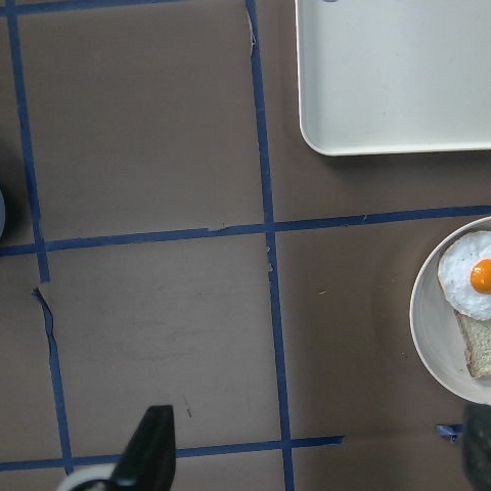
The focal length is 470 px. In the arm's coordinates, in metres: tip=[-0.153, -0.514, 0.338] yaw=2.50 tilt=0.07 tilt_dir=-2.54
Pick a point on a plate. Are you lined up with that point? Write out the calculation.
Plate: at (440, 343)
Spot straight below the gripper: (285, 285)
Offset right in the image ≈ 0.161 m
Offset up in the image ≈ -0.063 m
Image right, in the arm's axes = (cos(yaw), sin(yaw)) = (cos(2.50), sin(2.50)) = (-0.801, 0.598)
Image up, in the arm's axes = (-sin(yaw), cos(yaw)) = (-0.598, -0.801)
Move = offset right × image right + offset up × image up = 0.161 × (-0.801, 0.598) + (-0.063) × (-0.598, -0.801) = (-0.091, 0.147) m
New position = tip + move = (-0.153, -0.514) + (-0.091, 0.147) = (-0.244, -0.367) m
Distance to move = √((-0.091)² + 0.147²) = 0.173 m
Lined up (within 0.02 m)? 0.173 ≥ 0.02, so no
